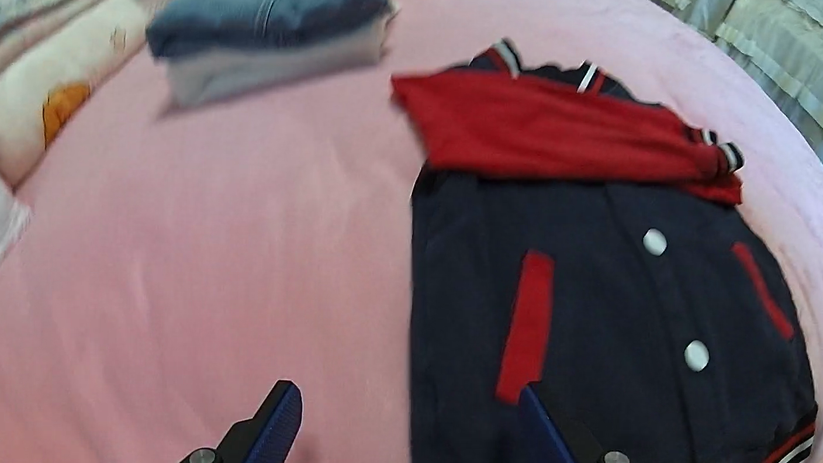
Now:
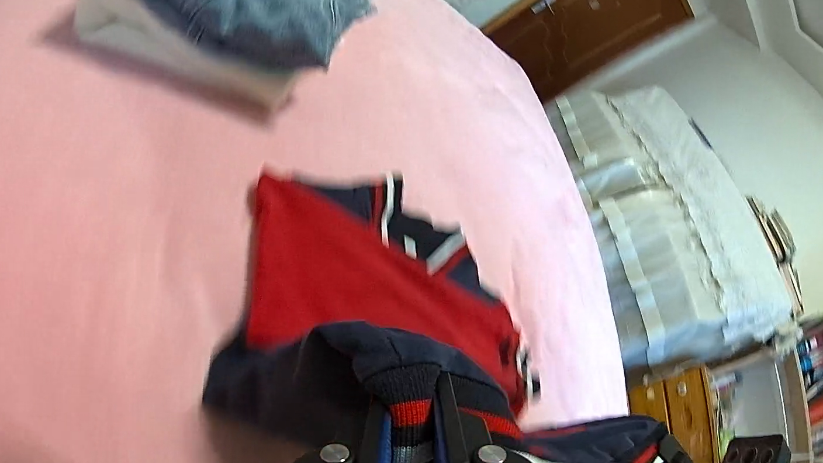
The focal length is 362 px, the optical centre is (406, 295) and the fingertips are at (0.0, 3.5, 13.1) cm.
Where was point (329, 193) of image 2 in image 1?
[457, 67]
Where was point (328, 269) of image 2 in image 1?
[484, 111]
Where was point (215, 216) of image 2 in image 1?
[372, 121]
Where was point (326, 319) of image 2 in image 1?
[503, 142]
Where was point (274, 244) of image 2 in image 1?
[428, 112]
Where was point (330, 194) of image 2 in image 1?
[458, 68]
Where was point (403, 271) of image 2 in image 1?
[555, 94]
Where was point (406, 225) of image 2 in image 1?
[538, 72]
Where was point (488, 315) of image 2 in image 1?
[658, 114]
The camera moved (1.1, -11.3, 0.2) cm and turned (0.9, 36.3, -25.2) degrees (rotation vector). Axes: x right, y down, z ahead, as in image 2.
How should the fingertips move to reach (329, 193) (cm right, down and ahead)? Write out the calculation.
In image 1: (457, 67)
Lens distortion: too large to triangulate
Depth by eye: about 26.7 cm
Right of the camera: about -5.9 cm
Down from the camera: about -7.9 cm
Offset = (right, down, depth) - fingertips = (-5.9, -7.9, 26.7) - (0.0, 3.5, 13.1) = (-5.9, -11.4, 13.6) cm
Between the fingers? no
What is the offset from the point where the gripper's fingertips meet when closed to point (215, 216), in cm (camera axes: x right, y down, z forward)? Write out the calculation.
In image 1: (372, 121)
Lens distortion: noticeable, but triangulation still works here
With the camera's turn undone = (372, 121) rotated by (-0.9, -36.3, 25.2) degrees = (207, 35)
Disparity in y = 35 - 216 = -181 px
Pixels from centre = 35 - 295 = -260 px
Depth = (focal length * move down - pixels from centre * move ahead) / disparity = (362 * (-11.3) - (-260) * 0.2) / (-181) = (-4090.6 - (-52)) / (-181) = -4038.6 / (-181) = 22.3 cm
Right of the camera: about -13.3 cm
Down from the camera: about -5.5 cm
Offset = (right, down, depth) - fingertips = (-13.3, -5.5, 22.3) - (0.0, 3.5, 13.1) = (-13.3, -9.0, 9.2) cm
Between the fingers? no
